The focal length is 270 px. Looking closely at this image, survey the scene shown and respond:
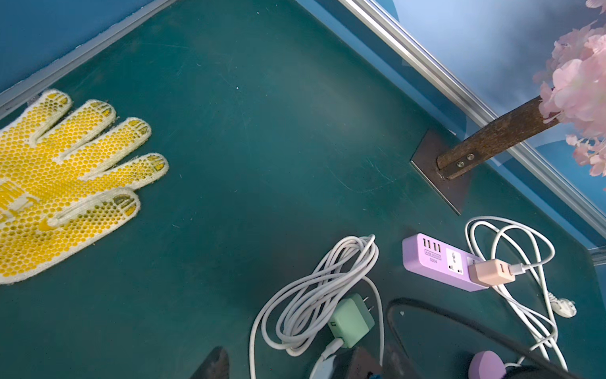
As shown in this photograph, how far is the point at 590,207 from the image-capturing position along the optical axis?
61.2 centimetres

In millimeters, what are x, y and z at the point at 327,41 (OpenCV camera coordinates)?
(48, -269, 531)

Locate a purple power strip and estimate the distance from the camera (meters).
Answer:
(440, 261), 0.388 meters

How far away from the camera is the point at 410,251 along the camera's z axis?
1.284 ft

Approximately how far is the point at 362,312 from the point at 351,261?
0.065m

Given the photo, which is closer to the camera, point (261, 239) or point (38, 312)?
point (38, 312)

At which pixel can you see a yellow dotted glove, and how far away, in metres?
(23, 194), 0.231 metres

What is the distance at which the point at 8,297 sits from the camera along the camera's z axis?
20.6cm

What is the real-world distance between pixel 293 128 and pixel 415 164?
24.9cm

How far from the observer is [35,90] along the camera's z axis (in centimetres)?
27.7

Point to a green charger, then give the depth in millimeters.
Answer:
(353, 321), 290 millimeters

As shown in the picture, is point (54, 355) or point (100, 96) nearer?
point (54, 355)

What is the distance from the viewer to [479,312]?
0.426 meters

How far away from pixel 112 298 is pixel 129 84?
0.740 feet

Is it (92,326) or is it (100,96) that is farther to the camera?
(100,96)

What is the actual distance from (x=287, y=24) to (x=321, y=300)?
44.9 cm

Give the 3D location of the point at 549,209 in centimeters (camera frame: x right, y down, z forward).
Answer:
(62.1, 4.7, 66.5)

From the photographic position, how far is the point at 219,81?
37.8 cm

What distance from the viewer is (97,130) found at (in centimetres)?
28.0

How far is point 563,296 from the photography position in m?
0.562
